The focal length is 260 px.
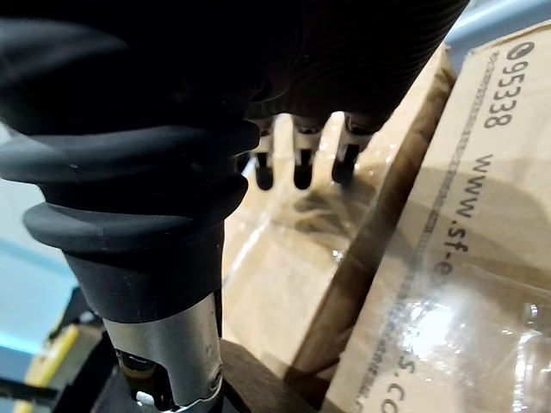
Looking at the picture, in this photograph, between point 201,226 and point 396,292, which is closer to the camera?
point 201,226

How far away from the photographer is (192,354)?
0.079m

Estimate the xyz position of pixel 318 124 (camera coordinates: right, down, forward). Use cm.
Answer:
(2.5, -4.7, 12.9)

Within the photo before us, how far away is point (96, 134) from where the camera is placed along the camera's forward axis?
48mm

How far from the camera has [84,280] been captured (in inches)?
2.48

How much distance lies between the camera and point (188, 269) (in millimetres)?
67

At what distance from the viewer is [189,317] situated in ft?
0.240

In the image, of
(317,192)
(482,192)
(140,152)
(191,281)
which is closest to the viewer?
(140,152)

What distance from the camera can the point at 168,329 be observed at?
0.072 metres

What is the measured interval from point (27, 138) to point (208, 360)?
0.075 metres

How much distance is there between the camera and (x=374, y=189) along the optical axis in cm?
17.0

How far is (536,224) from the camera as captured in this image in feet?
0.353

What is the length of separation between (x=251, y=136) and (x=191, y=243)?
30mm

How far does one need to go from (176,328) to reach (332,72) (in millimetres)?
93

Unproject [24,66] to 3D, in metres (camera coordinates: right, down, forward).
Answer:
(-0.042, -0.026, 0.043)

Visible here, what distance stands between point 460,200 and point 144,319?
153mm

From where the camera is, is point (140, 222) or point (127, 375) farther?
point (127, 375)

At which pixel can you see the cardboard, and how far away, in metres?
(448,258), 0.129 metres
